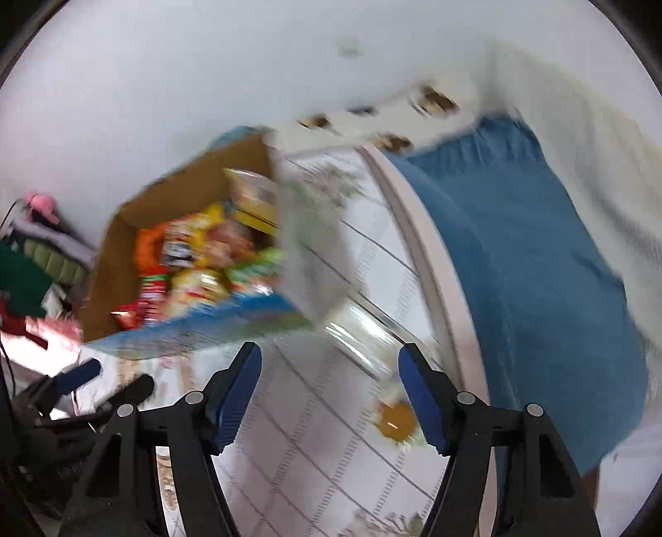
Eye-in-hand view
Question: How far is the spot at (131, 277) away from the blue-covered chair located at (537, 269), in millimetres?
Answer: 951 mm

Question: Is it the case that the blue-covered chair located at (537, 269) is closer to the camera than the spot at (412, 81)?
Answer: yep

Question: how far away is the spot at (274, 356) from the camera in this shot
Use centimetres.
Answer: 27.4 cm

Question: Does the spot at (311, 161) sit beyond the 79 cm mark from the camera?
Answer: nope

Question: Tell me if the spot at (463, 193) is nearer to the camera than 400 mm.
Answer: nope

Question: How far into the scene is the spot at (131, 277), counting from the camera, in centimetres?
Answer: 35.3 cm

